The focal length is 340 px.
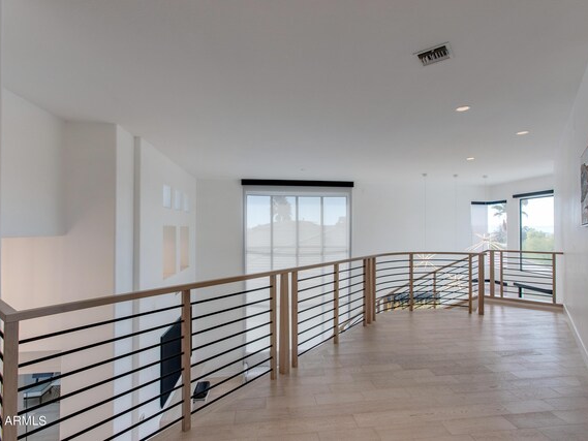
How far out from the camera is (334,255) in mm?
8655

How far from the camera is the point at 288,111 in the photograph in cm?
346

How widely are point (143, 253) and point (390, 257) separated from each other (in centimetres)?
647

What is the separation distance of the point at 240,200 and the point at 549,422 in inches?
271

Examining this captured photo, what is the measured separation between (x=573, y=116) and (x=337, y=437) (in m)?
3.77

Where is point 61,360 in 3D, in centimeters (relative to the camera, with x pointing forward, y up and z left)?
(404, -164, 272)

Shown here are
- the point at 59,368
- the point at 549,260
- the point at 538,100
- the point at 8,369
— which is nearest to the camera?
the point at 8,369

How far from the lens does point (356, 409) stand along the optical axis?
7.71ft

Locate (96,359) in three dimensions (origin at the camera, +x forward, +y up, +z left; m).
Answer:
(3.76, -1.52, 2.15)

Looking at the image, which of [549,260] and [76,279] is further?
[549,260]

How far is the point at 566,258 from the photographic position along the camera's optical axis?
4.28m

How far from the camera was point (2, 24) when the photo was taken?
2056 mm

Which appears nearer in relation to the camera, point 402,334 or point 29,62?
point 29,62

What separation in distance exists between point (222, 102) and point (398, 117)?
6.05 ft

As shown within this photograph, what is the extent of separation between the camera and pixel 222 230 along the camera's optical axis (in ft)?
26.7

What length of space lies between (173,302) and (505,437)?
520 cm

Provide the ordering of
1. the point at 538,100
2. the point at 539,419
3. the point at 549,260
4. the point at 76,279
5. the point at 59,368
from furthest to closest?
1. the point at 549,260
2. the point at 59,368
3. the point at 76,279
4. the point at 538,100
5. the point at 539,419

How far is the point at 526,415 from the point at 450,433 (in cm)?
63

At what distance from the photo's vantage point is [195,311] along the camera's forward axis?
7828mm

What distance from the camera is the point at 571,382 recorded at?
2.71 meters

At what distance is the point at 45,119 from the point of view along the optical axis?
3537 mm

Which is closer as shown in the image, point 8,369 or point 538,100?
point 8,369

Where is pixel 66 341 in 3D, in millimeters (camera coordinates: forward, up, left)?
(3926, -1375, 2584)
